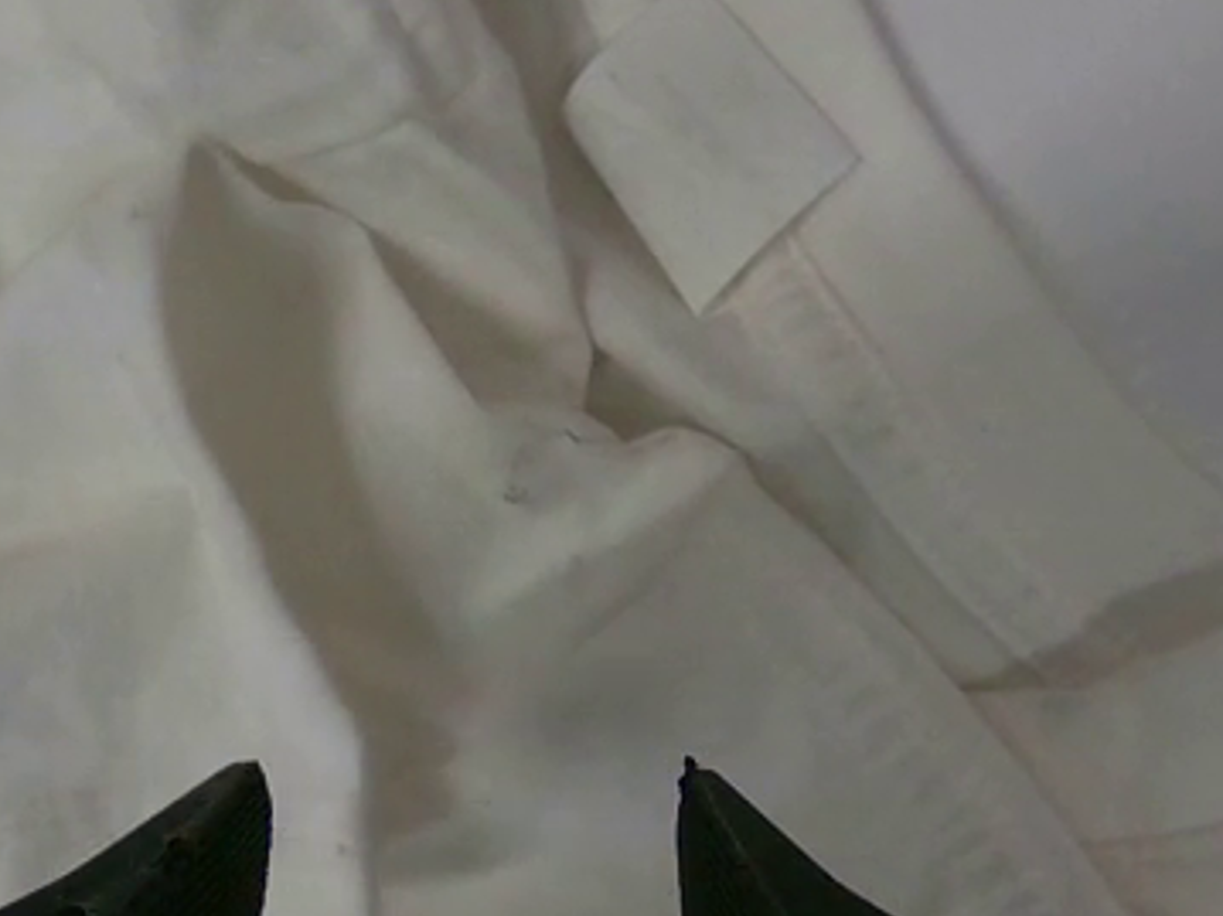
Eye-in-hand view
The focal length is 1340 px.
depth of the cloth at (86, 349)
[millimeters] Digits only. 168
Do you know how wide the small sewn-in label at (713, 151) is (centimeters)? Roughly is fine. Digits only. 3
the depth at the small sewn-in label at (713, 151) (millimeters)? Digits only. 161
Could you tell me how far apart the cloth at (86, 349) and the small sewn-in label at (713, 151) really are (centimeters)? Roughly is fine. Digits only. 8
